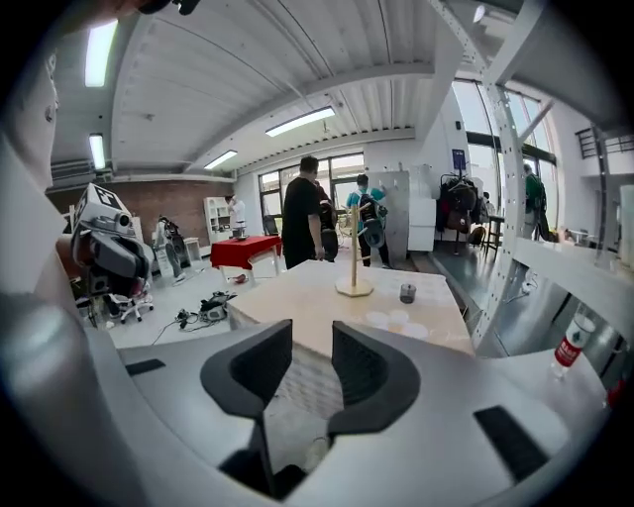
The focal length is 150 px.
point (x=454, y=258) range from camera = 209 cm
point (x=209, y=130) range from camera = 200 cm
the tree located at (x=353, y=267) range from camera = 59 cm
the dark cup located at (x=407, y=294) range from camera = 47 cm
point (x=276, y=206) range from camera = 463 cm
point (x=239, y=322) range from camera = 52 cm
